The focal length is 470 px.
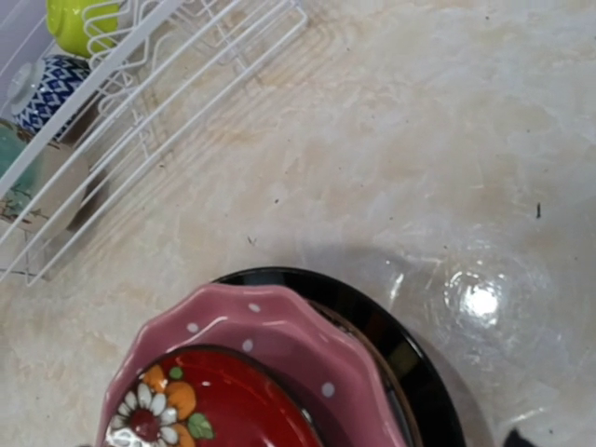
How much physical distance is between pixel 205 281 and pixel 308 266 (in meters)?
0.084

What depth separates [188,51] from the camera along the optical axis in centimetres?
44.7

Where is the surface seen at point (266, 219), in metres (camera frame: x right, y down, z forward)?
(-0.018, -0.003, 0.321)

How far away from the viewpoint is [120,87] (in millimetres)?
499

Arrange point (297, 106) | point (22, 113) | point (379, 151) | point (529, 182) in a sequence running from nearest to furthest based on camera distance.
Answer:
1. point (529, 182)
2. point (379, 151)
3. point (297, 106)
4. point (22, 113)

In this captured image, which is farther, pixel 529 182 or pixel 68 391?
pixel 68 391

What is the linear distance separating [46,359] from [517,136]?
1.411ft

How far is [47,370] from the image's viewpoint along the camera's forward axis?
0.403 meters

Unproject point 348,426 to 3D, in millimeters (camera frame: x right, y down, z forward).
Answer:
(22, 82, 182)

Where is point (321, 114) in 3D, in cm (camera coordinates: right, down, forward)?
(2.0, -7.6, 32.7)

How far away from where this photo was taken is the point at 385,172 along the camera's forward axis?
28.3cm

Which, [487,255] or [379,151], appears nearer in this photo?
[487,255]

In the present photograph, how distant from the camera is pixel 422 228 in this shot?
0.259m

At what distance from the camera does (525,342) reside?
21.0cm

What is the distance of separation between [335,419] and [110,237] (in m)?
0.296

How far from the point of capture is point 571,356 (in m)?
0.196

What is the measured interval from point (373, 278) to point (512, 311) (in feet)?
0.257

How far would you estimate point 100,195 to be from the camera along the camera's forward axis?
44.5 cm

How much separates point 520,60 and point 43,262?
47.0 centimetres

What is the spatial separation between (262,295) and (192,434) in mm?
80

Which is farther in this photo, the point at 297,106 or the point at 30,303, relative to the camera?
the point at 30,303

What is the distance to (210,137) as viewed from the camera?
0.382 meters

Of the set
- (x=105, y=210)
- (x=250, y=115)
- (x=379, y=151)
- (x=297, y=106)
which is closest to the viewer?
(x=379, y=151)
